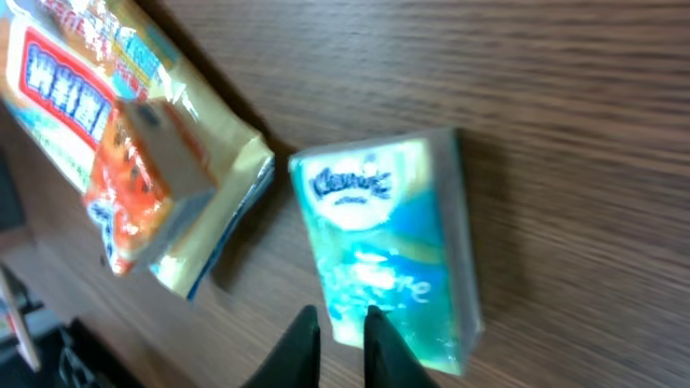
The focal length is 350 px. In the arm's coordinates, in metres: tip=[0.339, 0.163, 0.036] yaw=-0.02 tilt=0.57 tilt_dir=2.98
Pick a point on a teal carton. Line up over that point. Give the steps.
Teal carton: at (380, 192)
Going straight down, the gripper lands at: (378, 281)
Gap right in the picture ≈ -0.001 m
Gap up in the picture ≈ 0.030 m
Picture right, in the arm's axes = (cos(yaw), sin(yaw)) = (cos(-0.02), sin(-0.02)) = (1.000, -0.020)
Picture up, in the arm's axes = (-sin(yaw), cos(yaw)) = (0.020, 1.000)
Move = gap right * picture right + gap up * picture up = -0.001 * (1.000, -0.020) + 0.030 * (0.020, 1.000) = (0.000, 0.030) m
Target = tip + move = (0.339, 0.163) + (0.000, 0.030) = (0.339, 0.193) m
Length of the move = sqrt(0.000^2 + 0.030^2) = 0.030 m
Lined up to begin with (within 0.02 m)? 0.030 >= 0.02, so no
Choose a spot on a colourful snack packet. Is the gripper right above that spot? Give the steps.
Colourful snack packet: at (90, 57)
Going straight down, the gripper lands at: (378, 281)
Gap right in the picture ≈ -0.174 m
Gap up in the picture ≈ 0.069 m
Picture right, in the arm's axes = (cos(yaw), sin(yaw)) = (cos(-0.02), sin(-0.02)) = (1.000, -0.020)
Picture up, in the arm's axes = (-sin(yaw), cos(yaw)) = (0.020, 1.000)
Move = gap right * picture right + gap up * picture up = -0.174 * (1.000, -0.020) + 0.069 * (0.020, 1.000) = (-0.173, 0.072) m
Target = tip + move = (0.339, 0.163) + (-0.173, 0.072) = (0.166, 0.235) m
Length of the move = sqrt((-0.173)^2 + 0.072^2) = 0.187 m
Lined up (within 0.02 m)? 0.187 >= 0.02, so no
